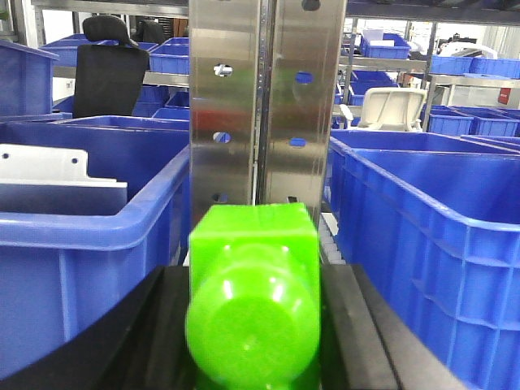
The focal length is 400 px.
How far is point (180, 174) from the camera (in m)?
0.36
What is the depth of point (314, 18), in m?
0.27
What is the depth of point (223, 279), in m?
0.08
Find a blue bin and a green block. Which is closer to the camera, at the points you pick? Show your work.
Blue bin: at (26, 67), depth: about 95.6 cm
Green block: at (253, 316), depth: about 8.1 cm
Depths: 8.1 < 95.6
Answer: green block
